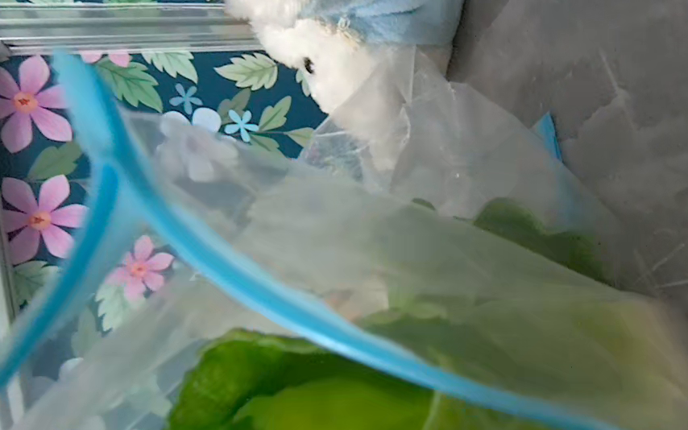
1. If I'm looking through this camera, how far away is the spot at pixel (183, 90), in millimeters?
756mm
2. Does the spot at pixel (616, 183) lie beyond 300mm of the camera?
no
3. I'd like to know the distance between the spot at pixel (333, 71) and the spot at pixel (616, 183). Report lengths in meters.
0.188m
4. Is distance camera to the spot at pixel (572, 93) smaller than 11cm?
no
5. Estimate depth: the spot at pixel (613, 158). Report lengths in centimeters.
21.3cm
